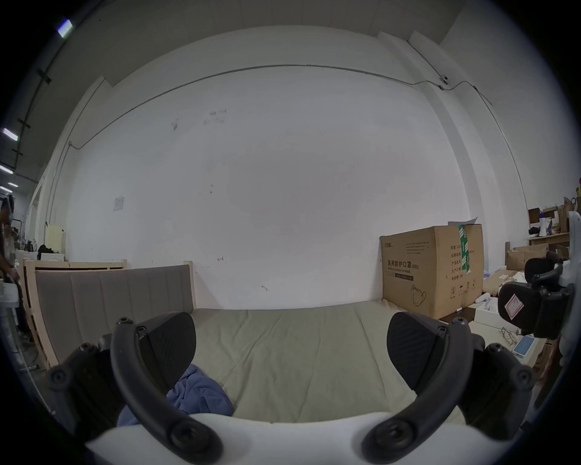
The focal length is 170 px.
Comparing the point at (267, 361) and the point at (250, 261), the smaller distance from the camera belongs to the point at (267, 361).
Along the camera's viewing axis, the point at (384, 225) is 1.3 m out.
Measured from the camera, the point at (386, 183) is 1.3 m away.
Relative to the camera, the point at (288, 101) sits at a depth of 1.4 m.
